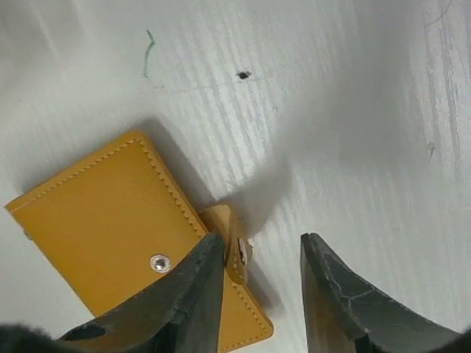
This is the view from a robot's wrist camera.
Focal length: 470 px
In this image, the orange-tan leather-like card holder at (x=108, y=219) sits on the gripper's left.
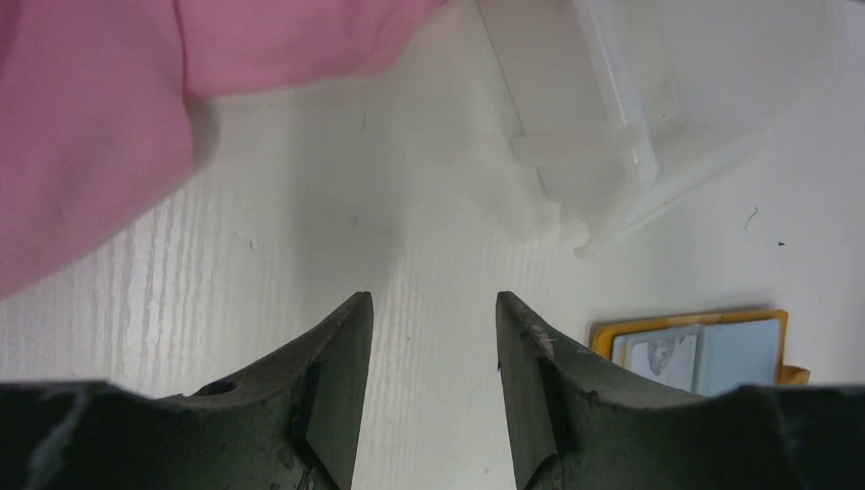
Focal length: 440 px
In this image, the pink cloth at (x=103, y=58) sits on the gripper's left.
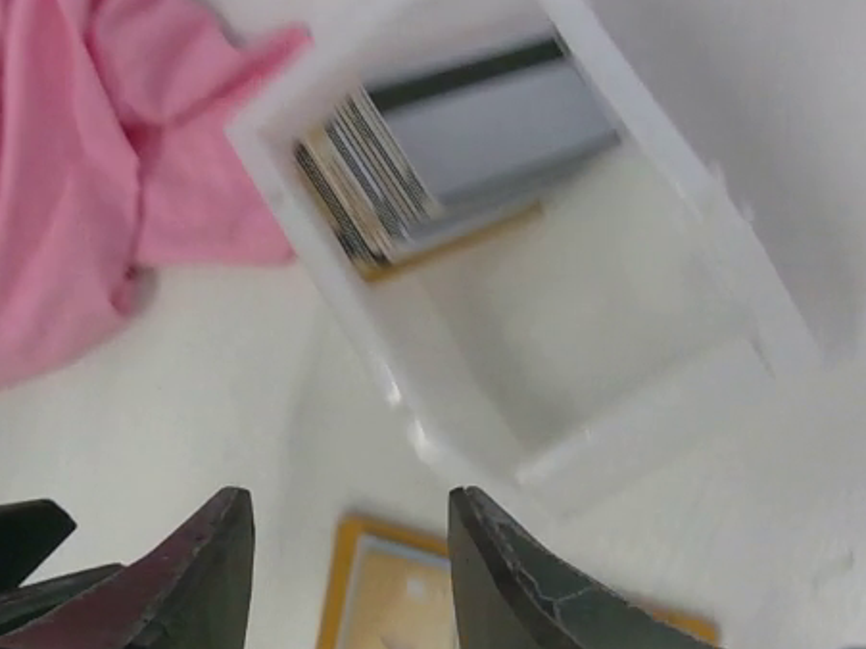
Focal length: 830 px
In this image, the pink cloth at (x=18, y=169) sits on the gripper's left.
